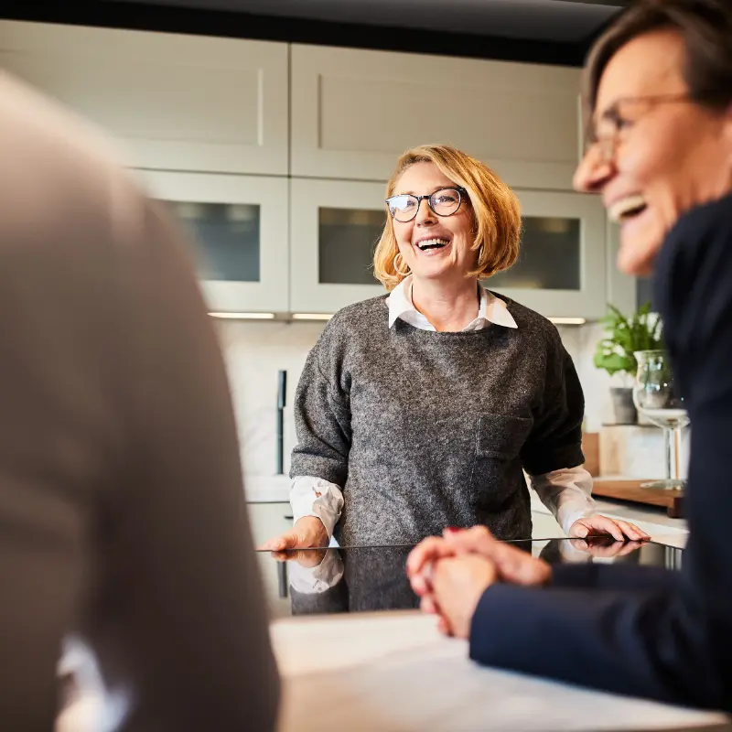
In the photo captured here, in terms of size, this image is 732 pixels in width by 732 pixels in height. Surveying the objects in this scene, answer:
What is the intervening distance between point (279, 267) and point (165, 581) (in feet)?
7.49

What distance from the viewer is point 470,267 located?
1582 mm

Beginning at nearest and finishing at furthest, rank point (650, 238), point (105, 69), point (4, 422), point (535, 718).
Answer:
1. point (4, 422)
2. point (535, 718)
3. point (650, 238)
4. point (105, 69)

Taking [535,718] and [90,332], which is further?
[535,718]

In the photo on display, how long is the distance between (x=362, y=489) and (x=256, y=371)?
1633mm

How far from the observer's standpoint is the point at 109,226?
308 mm

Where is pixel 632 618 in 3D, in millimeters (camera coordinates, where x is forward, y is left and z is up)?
(530, -181, -172)

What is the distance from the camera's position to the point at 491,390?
4.75ft

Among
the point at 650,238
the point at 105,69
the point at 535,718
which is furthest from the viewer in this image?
the point at 105,69

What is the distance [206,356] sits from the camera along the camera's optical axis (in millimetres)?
341

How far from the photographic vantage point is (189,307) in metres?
0.33

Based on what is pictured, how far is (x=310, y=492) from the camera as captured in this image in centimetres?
144

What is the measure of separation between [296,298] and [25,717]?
7.59 ft

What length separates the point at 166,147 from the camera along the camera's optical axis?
2492 mm

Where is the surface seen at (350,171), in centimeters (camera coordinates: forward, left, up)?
(262, 5, 65)

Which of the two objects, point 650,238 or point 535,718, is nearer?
point 535,718

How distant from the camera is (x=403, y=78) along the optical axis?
8.71 feet

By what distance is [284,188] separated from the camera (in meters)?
2.58

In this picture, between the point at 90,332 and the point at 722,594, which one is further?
the point at 722,594

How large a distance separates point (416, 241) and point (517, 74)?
4.97 feet

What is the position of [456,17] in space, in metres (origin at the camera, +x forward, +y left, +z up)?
(2.85, -0.33, 1.27)

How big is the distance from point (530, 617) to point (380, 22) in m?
2.72

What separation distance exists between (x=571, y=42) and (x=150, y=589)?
3.17m
